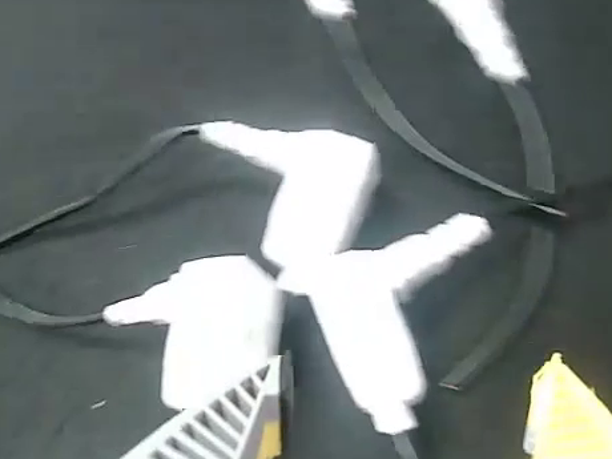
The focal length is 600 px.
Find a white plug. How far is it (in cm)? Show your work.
Position in the image: (468, 1)
Opposite edges: (456, 34), (499, 0)
Apparent size = sqrt((499 - 456)^2 + (34 - 0)^2) = 55 px
Actual size: about 2.2 cm
Depth = focal length * actual size / apparent size = 600 * 2.2 / 55 = 24.0 cm
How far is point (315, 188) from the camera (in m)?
0.207
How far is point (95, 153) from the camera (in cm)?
26.7
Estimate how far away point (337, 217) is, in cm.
20.4
